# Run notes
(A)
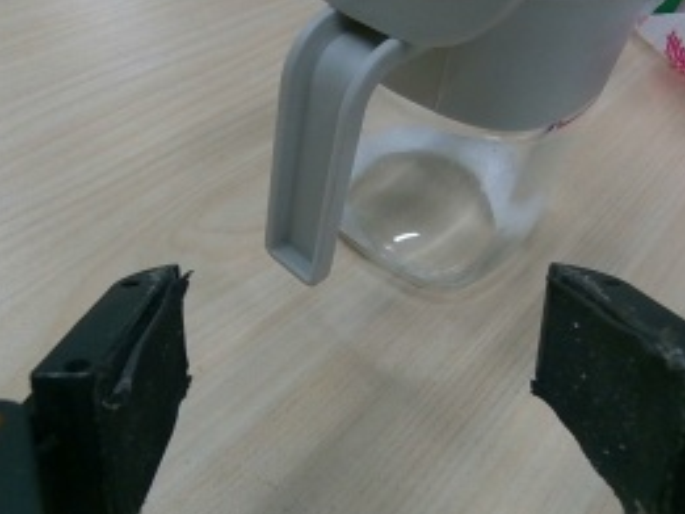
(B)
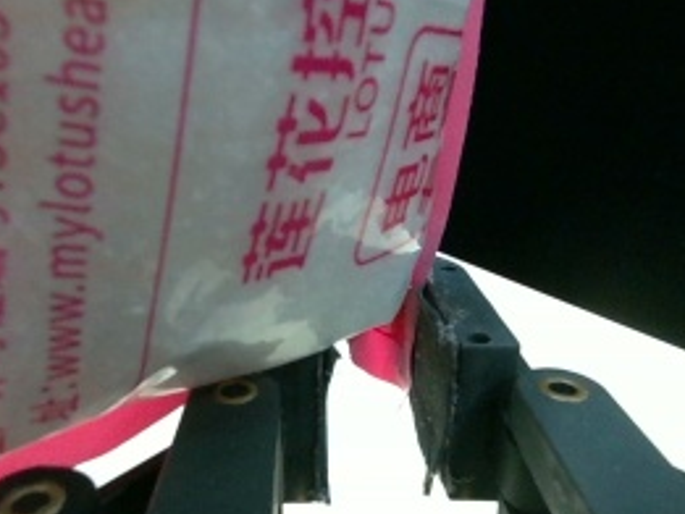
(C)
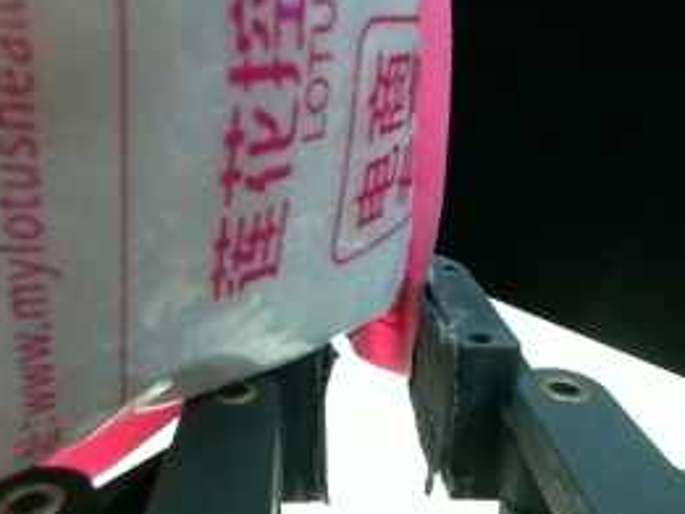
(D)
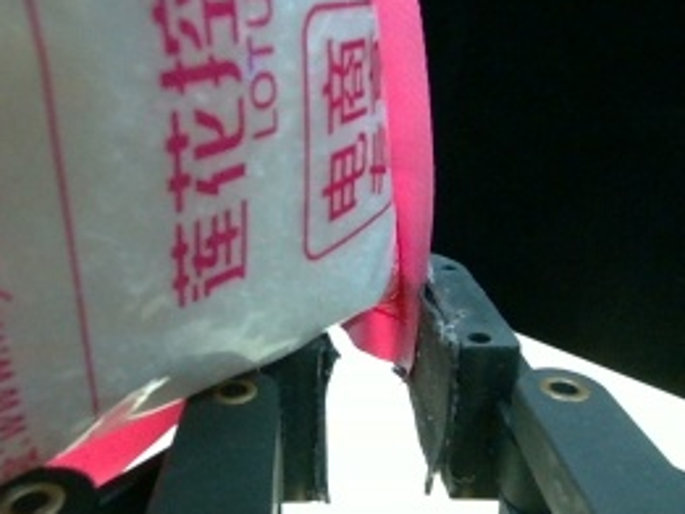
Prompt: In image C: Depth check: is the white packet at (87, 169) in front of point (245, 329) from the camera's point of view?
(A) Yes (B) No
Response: A

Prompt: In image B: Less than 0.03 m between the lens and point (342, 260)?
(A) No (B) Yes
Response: A

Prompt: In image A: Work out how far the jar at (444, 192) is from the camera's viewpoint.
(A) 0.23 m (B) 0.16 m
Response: A

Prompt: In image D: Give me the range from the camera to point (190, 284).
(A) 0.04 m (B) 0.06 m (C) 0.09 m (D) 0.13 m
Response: B

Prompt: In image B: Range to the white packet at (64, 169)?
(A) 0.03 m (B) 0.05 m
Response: B

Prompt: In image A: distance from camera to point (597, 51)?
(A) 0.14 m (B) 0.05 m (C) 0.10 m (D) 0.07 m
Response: A

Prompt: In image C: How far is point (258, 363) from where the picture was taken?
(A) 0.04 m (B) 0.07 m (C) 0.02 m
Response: B

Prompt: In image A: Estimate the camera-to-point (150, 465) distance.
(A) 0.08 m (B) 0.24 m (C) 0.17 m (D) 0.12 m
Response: A

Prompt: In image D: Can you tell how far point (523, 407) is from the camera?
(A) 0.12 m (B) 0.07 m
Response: B

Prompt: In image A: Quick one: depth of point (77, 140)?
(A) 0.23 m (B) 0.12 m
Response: A

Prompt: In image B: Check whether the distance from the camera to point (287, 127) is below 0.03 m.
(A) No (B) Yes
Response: A

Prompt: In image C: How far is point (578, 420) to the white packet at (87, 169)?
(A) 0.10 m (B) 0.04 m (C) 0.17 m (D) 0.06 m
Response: D

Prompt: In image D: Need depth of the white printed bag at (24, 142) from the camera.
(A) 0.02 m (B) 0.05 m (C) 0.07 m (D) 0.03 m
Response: B

